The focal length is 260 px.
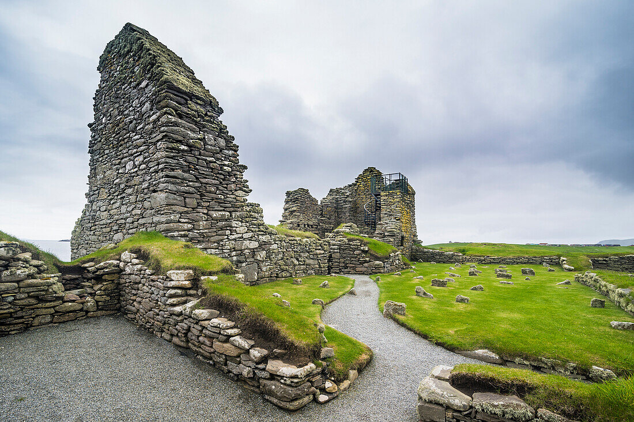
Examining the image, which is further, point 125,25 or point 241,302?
point 125,25

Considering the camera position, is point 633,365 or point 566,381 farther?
point 633,365

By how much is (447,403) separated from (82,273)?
34.0 feet

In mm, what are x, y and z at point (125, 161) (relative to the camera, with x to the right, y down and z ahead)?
(-8441, -2177, 11289)

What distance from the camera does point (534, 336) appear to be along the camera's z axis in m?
6.36

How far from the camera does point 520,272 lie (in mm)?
18000

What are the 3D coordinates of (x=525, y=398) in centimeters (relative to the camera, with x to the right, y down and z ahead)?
(297, 266, 364)

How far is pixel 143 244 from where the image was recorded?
855cm

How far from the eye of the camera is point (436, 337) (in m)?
6.98

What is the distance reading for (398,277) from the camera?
16078mm

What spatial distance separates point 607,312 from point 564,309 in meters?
1.02

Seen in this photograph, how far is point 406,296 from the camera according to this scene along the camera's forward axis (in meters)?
11.1

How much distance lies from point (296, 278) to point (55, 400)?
1061cm

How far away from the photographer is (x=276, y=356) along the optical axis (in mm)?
4676

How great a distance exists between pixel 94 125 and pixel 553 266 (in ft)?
110

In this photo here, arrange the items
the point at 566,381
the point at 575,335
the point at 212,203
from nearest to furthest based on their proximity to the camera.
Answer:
the point at 566,381 < the point at 575,335 < the point at 212,203

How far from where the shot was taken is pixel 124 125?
11.6 metres

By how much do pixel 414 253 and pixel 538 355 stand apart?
74.4 feet

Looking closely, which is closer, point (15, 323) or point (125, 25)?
point (15, 323)

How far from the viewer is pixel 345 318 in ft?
28.9

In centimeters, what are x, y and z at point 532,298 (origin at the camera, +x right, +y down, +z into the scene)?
(846, 345, 1004)

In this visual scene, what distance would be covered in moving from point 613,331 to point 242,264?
12177mm

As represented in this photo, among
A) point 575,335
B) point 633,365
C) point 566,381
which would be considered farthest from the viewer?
point 575,335
